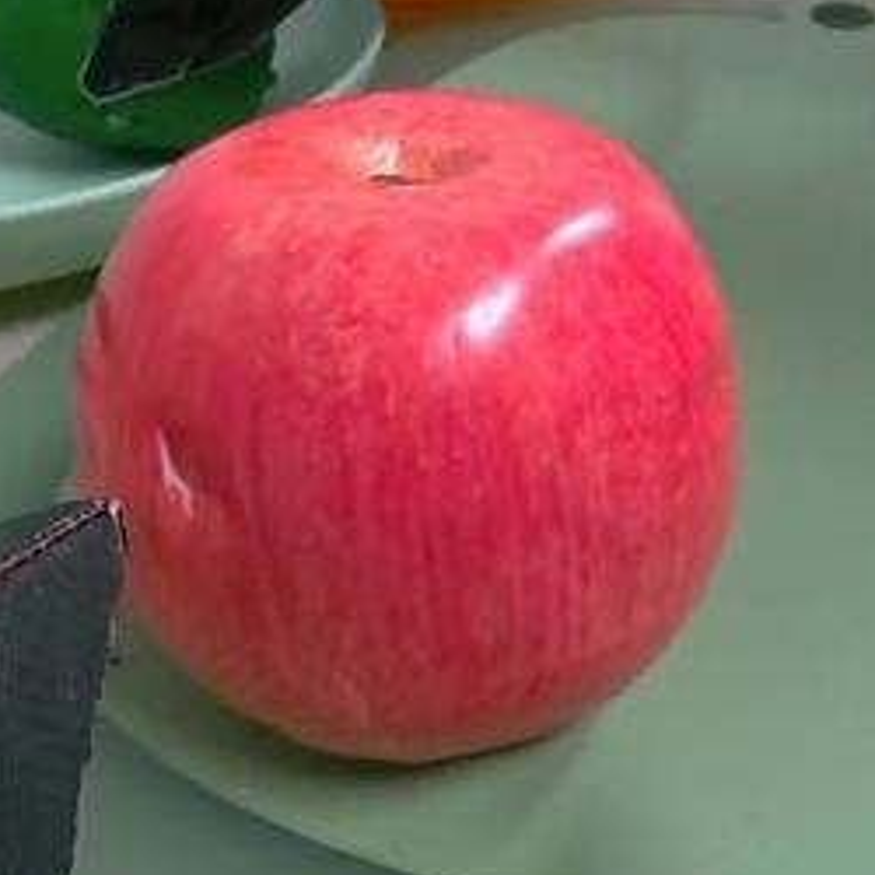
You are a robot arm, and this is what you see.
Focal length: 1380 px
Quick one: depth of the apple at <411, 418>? I'd say 5.2 inches.
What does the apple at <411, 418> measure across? Probably around 2.8 inches.
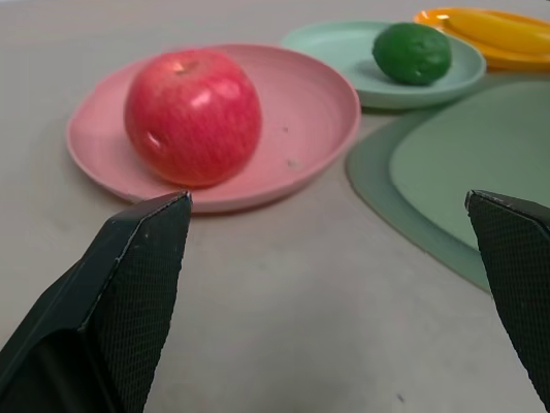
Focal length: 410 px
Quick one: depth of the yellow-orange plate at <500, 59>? I'd say 16.2 inches.
